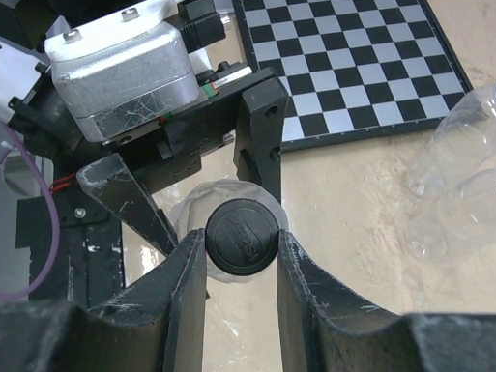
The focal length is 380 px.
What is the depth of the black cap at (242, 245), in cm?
14.5
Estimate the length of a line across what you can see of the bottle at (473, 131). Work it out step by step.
True span ≈ 6.3 cm
Opposite edges: (454, 108), (493, 155)
Apparent span = √((493 - 454)² + (155 - 108)²) = 61 px
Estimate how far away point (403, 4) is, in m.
0.615
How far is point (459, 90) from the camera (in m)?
0.547
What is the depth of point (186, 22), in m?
0.126
